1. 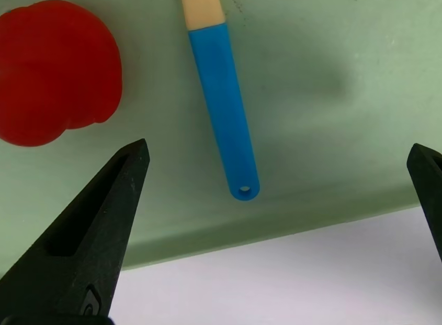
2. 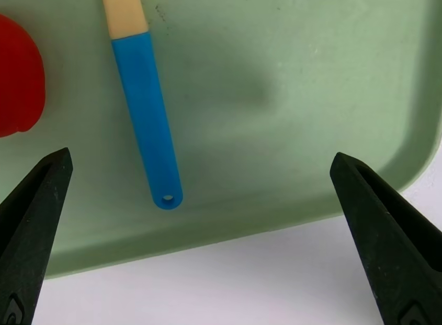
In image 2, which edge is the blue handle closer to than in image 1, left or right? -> left
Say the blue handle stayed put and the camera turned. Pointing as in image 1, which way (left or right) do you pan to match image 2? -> right
